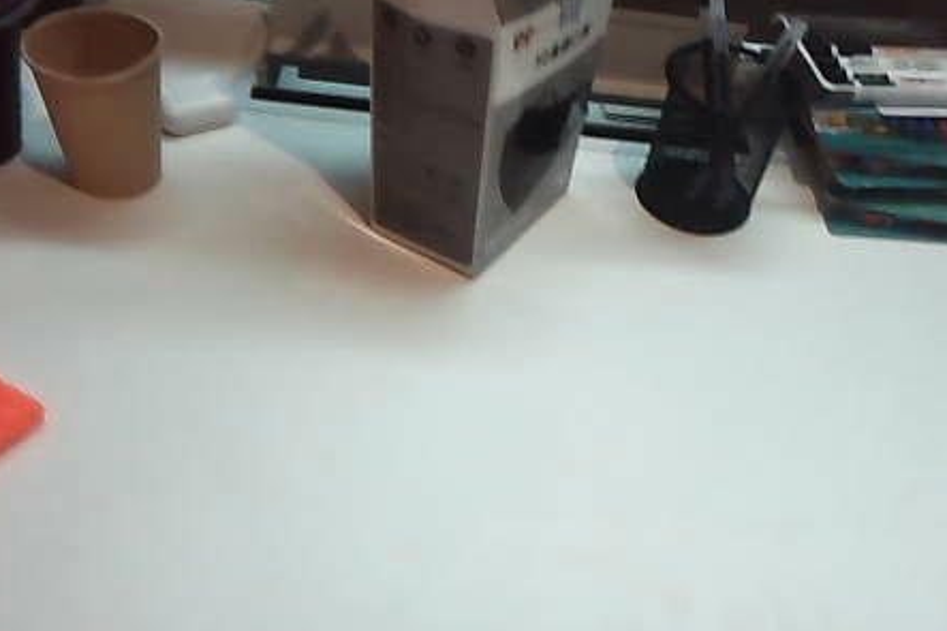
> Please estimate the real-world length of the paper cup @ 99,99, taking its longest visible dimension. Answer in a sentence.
A ruler laid along the paper cup @ 99,99 would read about 11.1 cm.
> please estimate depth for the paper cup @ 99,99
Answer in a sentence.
Seen from the camera, the paper cup @ 99,99 lies at a depth of 54.3 cm.
